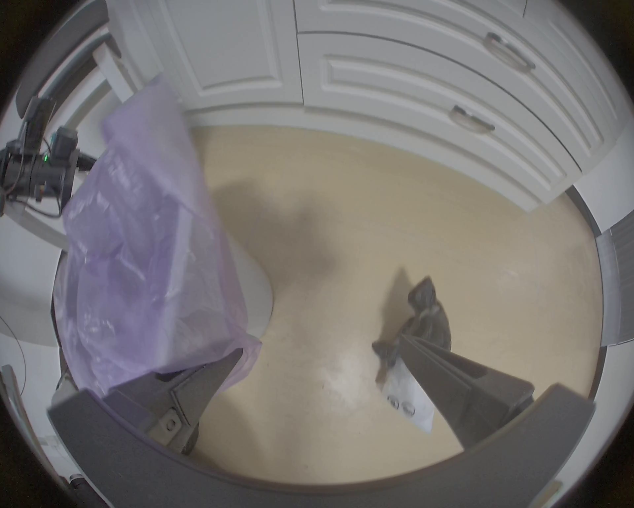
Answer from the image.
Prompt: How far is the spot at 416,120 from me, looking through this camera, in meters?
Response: ~0.300 meters

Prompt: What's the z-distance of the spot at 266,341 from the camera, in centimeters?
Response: ~27.4 centimeters

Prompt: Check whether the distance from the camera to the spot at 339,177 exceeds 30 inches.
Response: no

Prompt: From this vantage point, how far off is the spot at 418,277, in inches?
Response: ~11.7 inches

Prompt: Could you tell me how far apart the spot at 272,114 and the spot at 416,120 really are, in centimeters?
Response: ~38.8 centimeters

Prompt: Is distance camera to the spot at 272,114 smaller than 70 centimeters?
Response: yes

